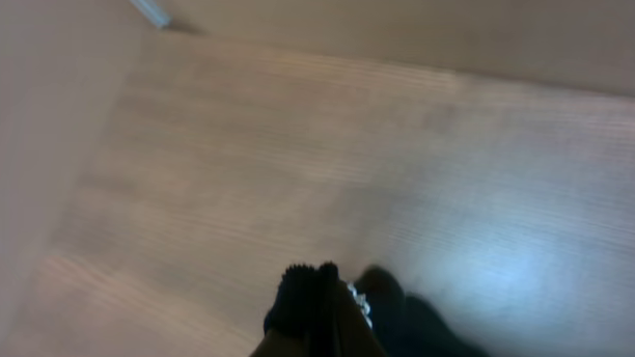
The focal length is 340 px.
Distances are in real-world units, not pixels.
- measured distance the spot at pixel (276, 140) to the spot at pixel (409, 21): 9.0 in.
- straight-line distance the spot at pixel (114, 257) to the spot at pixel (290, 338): 20.9 in.
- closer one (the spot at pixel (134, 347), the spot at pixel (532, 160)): The spot at pixel (532, 160).
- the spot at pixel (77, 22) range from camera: 17.9 in.
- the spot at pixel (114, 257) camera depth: 19.5 in.
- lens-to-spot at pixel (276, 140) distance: 18.8 in.
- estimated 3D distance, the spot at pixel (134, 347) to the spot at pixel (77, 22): 17.4 in.
